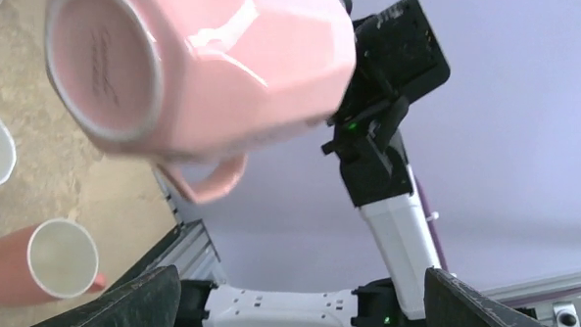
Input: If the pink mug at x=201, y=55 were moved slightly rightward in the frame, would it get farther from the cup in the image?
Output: yes
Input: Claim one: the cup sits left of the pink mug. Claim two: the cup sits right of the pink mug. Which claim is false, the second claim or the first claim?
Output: the second claim
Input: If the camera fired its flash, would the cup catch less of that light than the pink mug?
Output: yes
